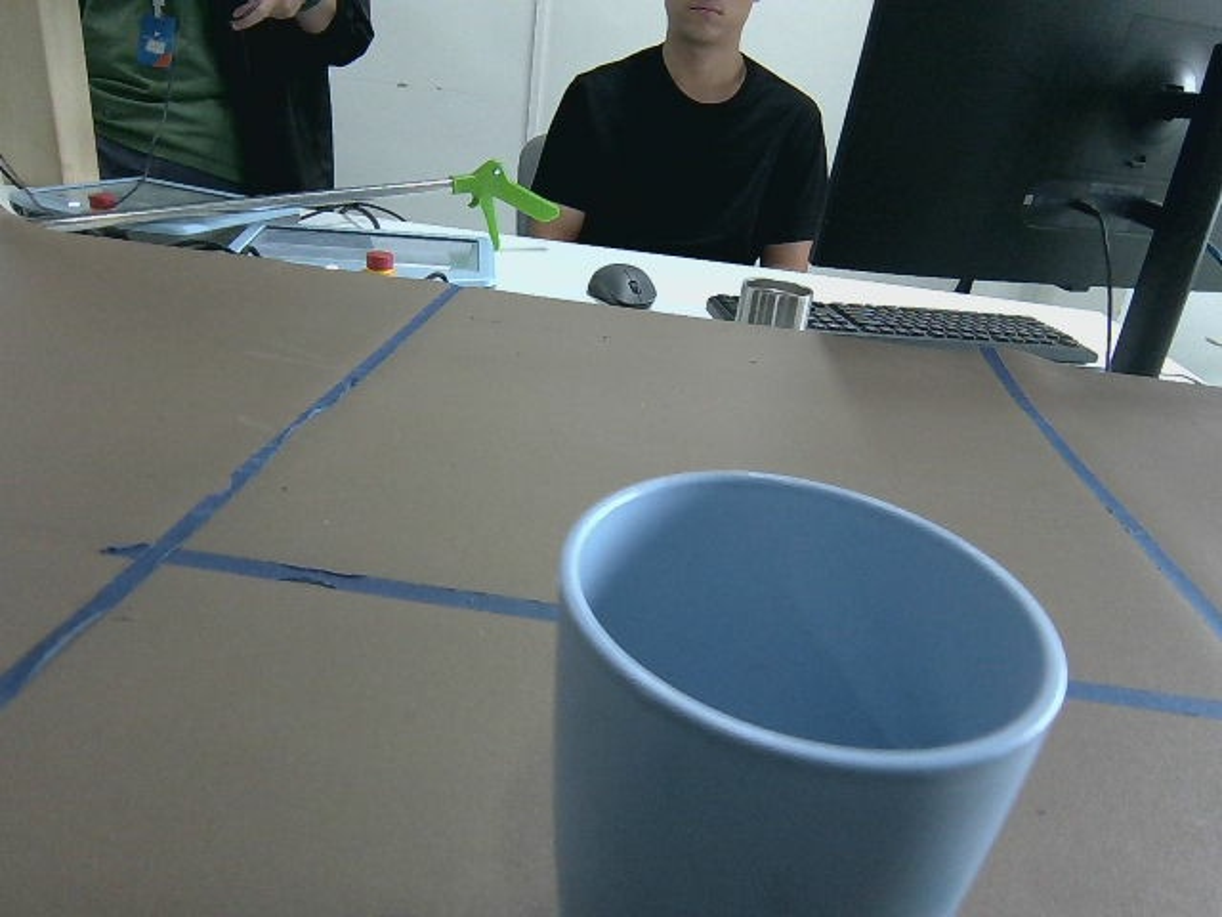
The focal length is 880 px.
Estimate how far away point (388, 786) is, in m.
0.230
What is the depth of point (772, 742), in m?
0.107
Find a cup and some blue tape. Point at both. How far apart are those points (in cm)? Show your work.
Cup: pixel (812, 692), depth ≈ 18.4 cm
Blue tape: pixel (149, 558), depth ≈ 31.0 cm
Offset across the image ≈ 20.5 cm
Depth offset = 31.0 - 18.4 = 12.6 cm
Straight-line distance = √(offset across the image² + depth offset²) = √(20.5² + 12.6²) = 24.1 cm
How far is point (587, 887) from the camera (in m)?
0.138
